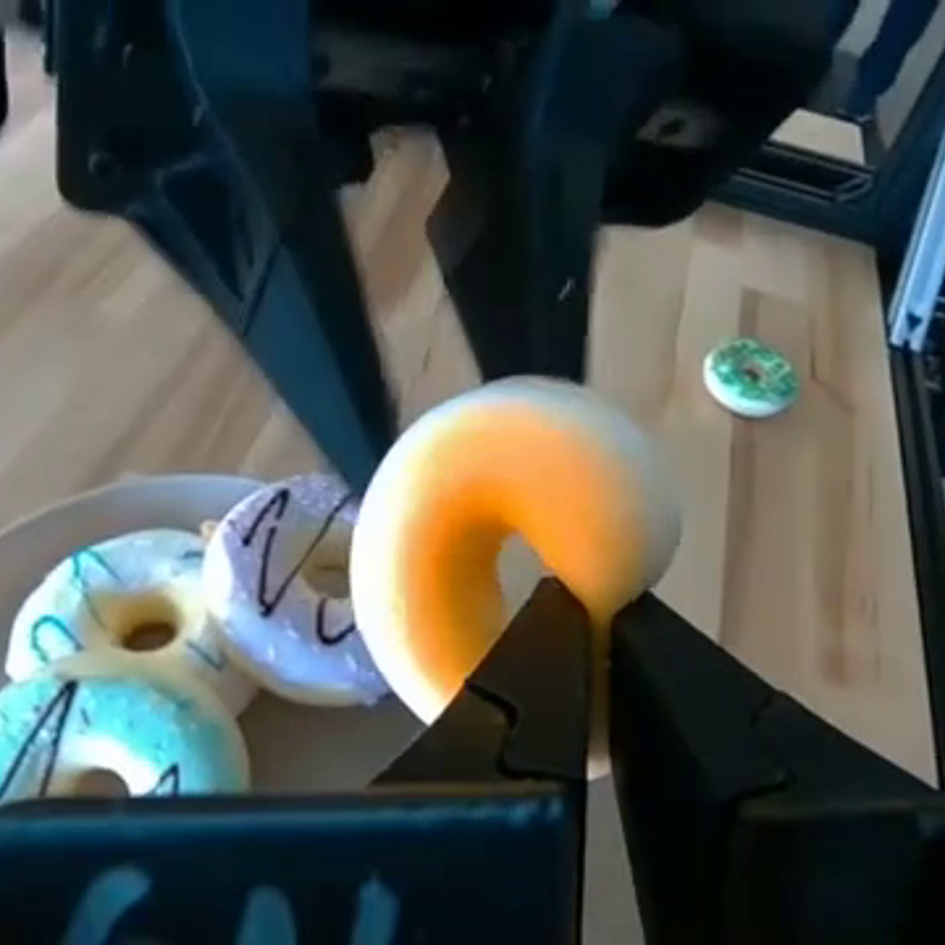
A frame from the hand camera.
**What's the grasp width for the white-green donut seen at (746, 368)? No need to be exact. Say it as you would aloud.**
Fifty-two millimetres

